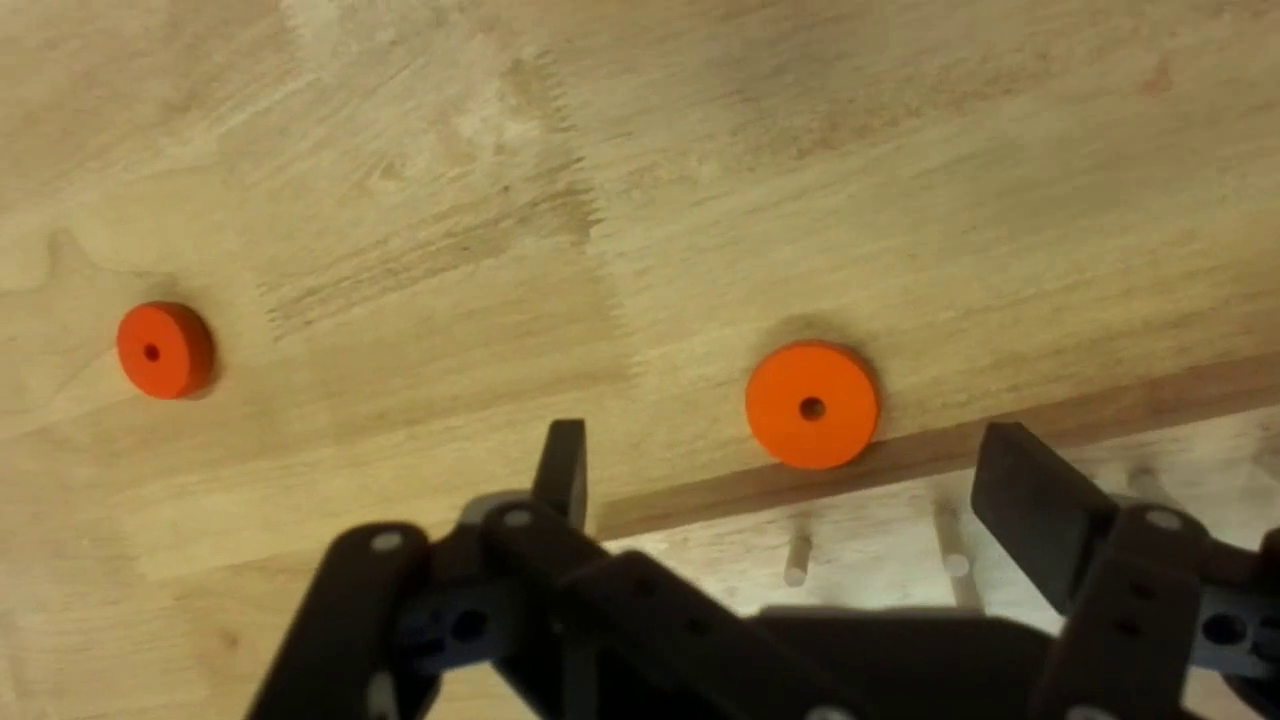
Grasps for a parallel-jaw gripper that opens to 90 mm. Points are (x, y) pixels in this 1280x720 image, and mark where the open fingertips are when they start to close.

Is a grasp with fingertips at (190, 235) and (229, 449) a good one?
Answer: No

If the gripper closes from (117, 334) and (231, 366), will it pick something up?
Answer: Yes

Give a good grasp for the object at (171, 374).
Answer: [[151, 275], [194, 421]]

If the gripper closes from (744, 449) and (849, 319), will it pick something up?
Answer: Yes

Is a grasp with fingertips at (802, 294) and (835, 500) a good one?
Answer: No

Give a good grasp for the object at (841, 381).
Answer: [[716, 400], [914, 399]]

